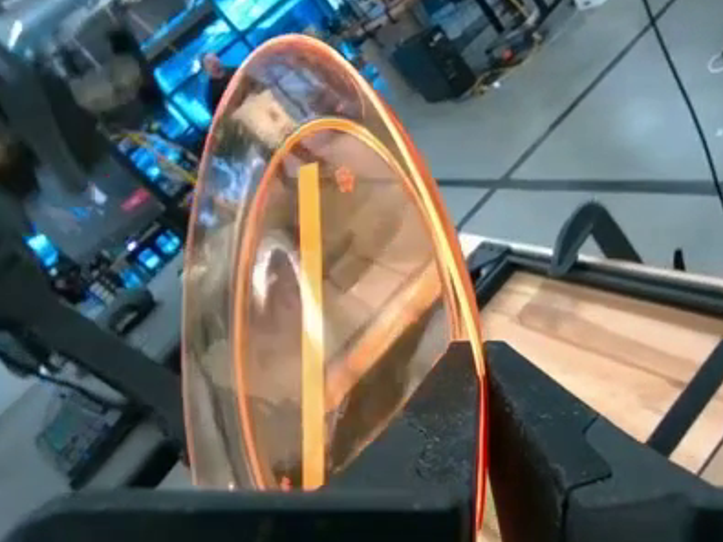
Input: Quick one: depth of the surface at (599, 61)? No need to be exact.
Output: 341 cm
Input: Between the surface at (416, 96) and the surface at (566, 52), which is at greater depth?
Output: The surface at (416, 96)
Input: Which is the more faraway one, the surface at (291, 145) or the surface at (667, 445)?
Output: The surface at (667, 445)
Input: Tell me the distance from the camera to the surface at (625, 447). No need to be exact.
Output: 6 cm
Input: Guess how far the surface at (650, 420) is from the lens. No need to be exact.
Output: 43 cm
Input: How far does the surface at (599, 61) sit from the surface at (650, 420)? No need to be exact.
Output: 350 cm
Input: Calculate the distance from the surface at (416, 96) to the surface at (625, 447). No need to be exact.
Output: 583 cm
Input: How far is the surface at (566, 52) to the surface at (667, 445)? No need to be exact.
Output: 422 cm
